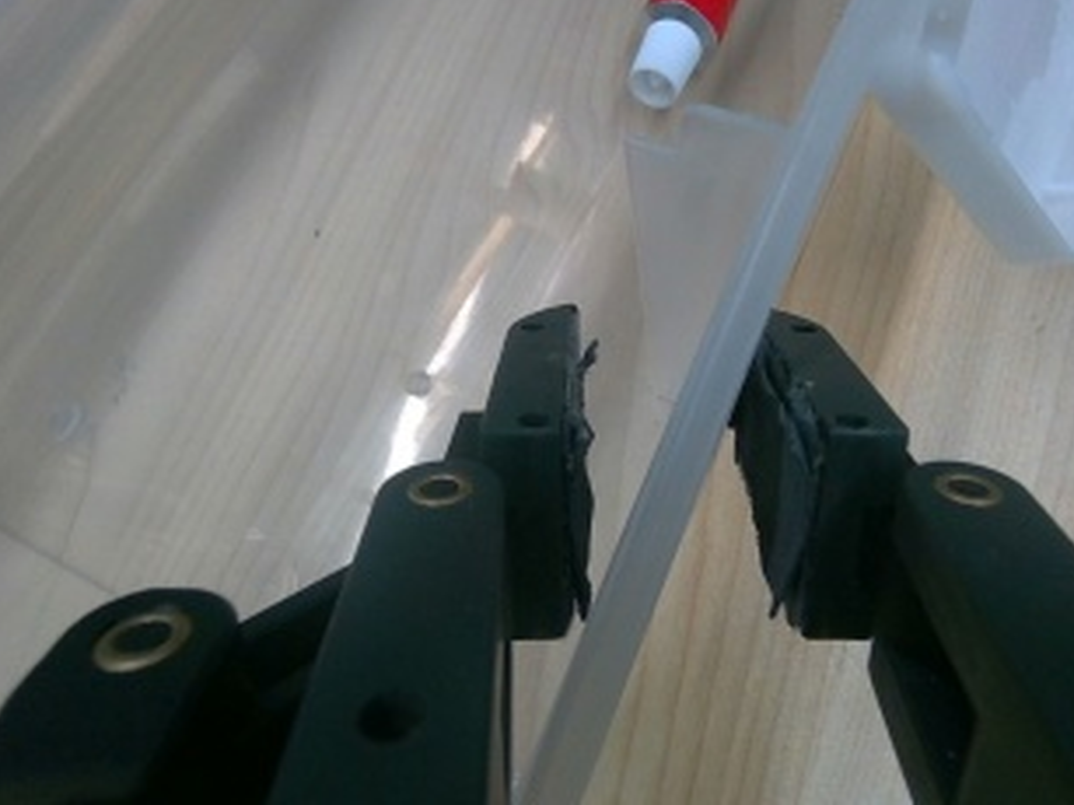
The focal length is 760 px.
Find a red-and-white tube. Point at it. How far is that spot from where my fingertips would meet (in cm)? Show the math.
Where the fingertips would meet: at (676, 399), depth: about 11.2 cm
Red-and-white tube: at (676, 19), depth: about 18.8 cm
Ahead = object depth - fingertip depth = 18.8 - 11.2 = 7.6 cm
Right of the fingertips: about 0.7 cm
Down from the fingertips: about -9.3 cm
Straight-line distance = sqrt(ahead^2 + right^2 + down^2) = sqrt(7.6^2 + 0.7^2 + (-9.3)^2) = 12.0 cm
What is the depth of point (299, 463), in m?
0.177
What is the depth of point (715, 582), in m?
0.160
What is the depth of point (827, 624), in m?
0.083
